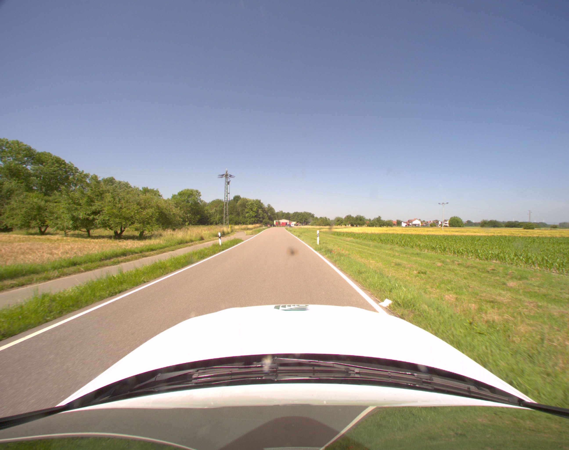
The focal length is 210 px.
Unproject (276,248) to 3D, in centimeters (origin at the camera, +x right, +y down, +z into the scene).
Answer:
(-81, 160, 1403)

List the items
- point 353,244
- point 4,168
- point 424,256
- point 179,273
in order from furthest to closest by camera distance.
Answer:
point 4,168 → point 353,244 → point 424,256 → point 179,273

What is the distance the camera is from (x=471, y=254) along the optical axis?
15.7m

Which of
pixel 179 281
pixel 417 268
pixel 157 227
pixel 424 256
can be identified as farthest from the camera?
pixel 157 227

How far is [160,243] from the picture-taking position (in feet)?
53.7

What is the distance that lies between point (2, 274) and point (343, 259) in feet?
36.5

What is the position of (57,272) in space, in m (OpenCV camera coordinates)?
(-8.27, 1.72, 7.62)

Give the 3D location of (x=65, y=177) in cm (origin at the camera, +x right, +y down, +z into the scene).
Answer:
(-4855, -985, 4626)

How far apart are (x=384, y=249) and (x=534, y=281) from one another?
11284 millimetres

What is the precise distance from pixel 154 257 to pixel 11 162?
54024mm

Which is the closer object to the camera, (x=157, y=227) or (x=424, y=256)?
(x=424, y=256)

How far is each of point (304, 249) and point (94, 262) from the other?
34.5 feet

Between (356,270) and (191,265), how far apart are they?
619cm

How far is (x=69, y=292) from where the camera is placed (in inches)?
184

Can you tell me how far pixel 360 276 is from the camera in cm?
565

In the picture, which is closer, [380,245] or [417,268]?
[417,268]

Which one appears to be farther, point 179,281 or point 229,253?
point 229,253

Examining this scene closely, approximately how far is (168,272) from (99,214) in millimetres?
20341

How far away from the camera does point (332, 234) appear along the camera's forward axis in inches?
1757

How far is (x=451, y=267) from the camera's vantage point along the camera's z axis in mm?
10297

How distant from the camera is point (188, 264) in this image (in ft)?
28.4

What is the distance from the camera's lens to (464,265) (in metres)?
11.1

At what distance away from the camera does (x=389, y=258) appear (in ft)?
44.5
